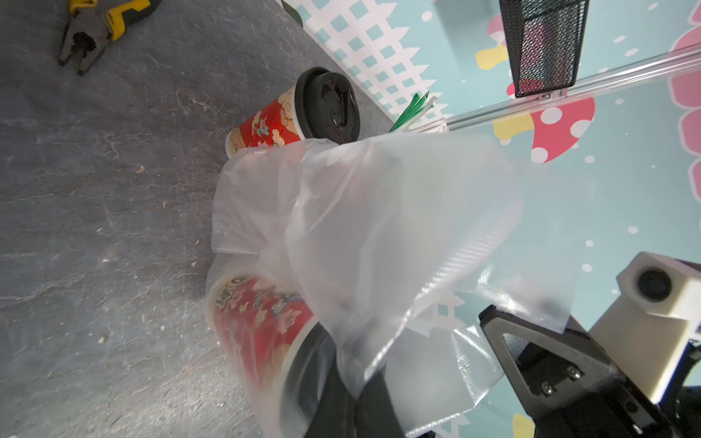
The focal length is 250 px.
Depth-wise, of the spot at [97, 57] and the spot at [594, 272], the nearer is the spot at [97, 57].
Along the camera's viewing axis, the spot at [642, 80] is 569 millimetres out.
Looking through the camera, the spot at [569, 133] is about 651 millimetres away.
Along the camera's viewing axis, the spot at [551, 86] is 415 millimetres out.
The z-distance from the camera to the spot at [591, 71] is 603 millimetres.
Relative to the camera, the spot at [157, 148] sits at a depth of 274 millimetres.
